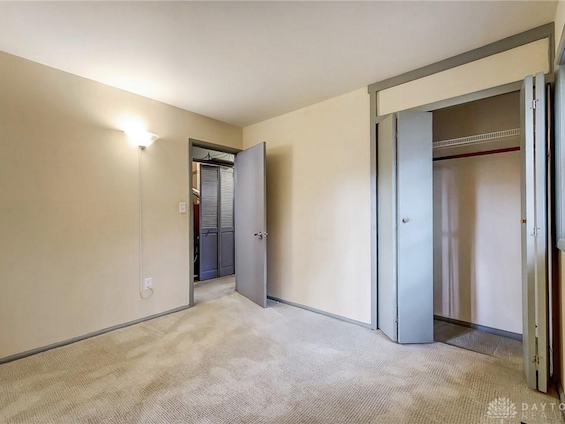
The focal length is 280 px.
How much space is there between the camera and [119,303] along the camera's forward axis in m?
2.75

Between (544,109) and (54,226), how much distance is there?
3.71 m

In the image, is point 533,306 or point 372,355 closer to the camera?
point 533,306

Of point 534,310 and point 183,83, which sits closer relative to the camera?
point 534,310

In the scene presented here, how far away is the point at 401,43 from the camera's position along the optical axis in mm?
2084

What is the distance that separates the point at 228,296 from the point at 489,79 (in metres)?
3.60

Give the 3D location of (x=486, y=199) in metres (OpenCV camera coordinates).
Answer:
(1.98, -0.12, 2.72)

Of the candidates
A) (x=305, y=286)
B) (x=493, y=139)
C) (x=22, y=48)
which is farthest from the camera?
(x=305, y=286)

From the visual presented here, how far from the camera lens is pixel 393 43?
82.1 inches

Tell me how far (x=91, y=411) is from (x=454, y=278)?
3.24 meters

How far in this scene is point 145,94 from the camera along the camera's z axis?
2904 mm

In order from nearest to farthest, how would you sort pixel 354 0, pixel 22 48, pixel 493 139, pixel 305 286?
pixel 354 0 → pixel 22 48 → pixel 493 139 → pixel 305 286

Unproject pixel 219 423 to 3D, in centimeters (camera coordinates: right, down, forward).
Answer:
(-34, 115, 149)

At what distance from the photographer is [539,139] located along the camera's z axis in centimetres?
174

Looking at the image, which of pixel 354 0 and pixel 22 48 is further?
pixel 22 48

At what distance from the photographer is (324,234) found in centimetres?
316

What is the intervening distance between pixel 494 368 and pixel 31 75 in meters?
4.25

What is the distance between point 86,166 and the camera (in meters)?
2.53

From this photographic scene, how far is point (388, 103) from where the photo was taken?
266 cm

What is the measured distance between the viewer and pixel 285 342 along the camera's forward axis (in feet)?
8.07

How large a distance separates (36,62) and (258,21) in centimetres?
194

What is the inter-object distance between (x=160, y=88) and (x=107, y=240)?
1.60 m

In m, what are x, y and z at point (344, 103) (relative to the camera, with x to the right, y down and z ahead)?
(0.66, -1.16, 2.97)
